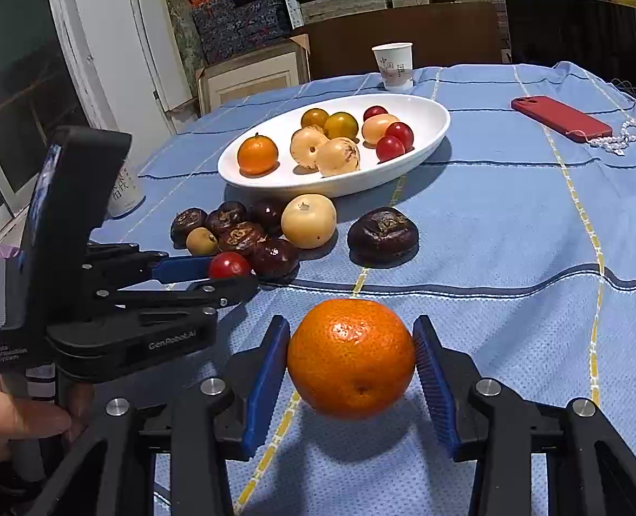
Measured from the camera, the point at 543,423 is 0.061 m away.
A straight line from the point at 537,330 to the point at 223,336 would be 0.185 m long.
The camera is separated from the point at 537,330 by 0.138 m.
The distance of the point at 543,423 from the point at 139,168 is about 0.673 m.
The distance between the lens and the point at 139,168 is 0.559 m.
Between the point at 608,348 and the point at 611,256, the distance is 0.065 m.
From where the picture was taken, the point at 524,49 is about 0.889 m away.
The camera is separated from the point at 223,336 by 0.209 m.
